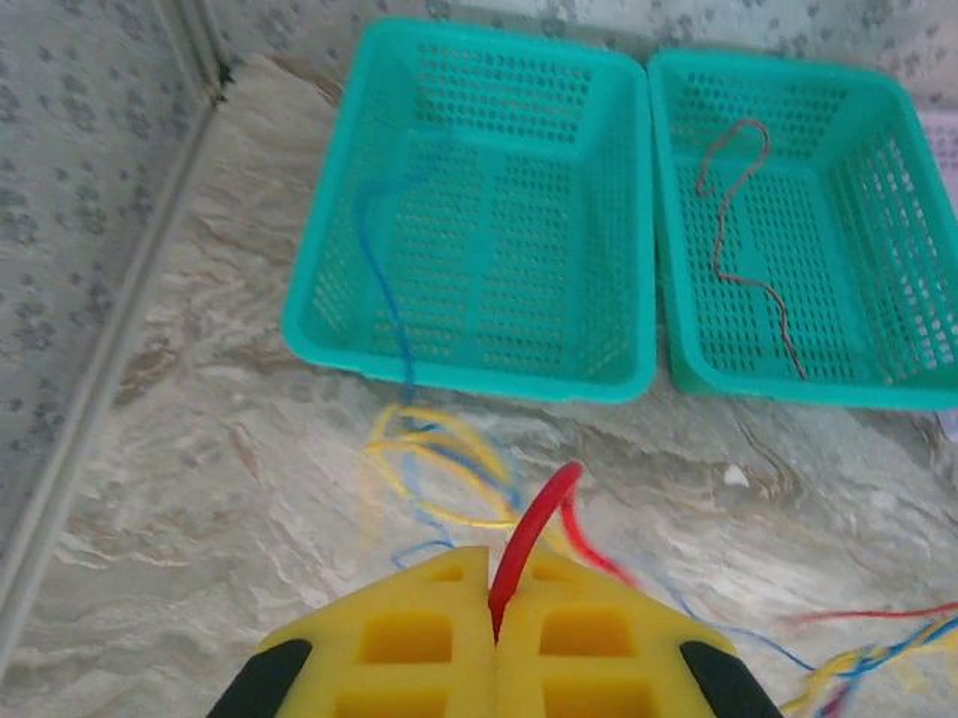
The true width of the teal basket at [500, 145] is 26.1cm.
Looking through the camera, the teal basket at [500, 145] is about 61.5cm away.
